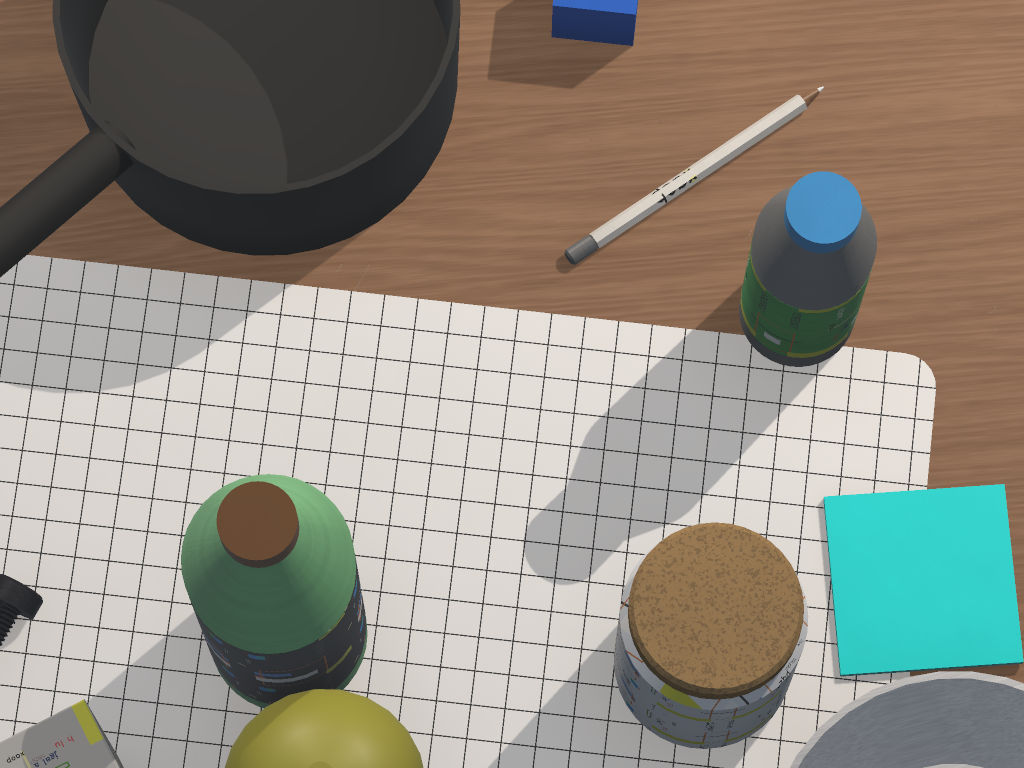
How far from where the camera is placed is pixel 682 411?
5.436 feet

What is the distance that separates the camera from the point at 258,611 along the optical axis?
4.808 ft

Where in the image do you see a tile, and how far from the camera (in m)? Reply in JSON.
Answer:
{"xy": [922, 580], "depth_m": 1.633}

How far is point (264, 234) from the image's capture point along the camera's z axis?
1.65m

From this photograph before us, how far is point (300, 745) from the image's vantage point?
154.3 centimetres

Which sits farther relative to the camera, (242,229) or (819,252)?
(242,229)

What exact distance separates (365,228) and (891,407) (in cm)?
24.0

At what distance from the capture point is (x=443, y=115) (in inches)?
65.01

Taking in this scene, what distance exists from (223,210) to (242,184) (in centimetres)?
6.9

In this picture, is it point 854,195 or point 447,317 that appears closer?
point 854,195

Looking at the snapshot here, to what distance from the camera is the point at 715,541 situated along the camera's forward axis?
152.3 cm

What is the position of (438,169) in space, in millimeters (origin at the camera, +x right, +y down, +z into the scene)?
(-32, -94, 1687)

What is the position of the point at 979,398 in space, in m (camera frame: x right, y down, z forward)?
(0.201, 0.006, 1.660)

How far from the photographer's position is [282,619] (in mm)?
1470

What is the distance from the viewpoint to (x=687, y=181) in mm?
1678

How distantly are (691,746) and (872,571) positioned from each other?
0.11 metres

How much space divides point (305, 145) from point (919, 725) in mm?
366

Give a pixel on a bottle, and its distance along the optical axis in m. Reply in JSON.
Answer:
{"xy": [275, 588], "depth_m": 1.456}

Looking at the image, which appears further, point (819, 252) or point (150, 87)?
point (150, 87)
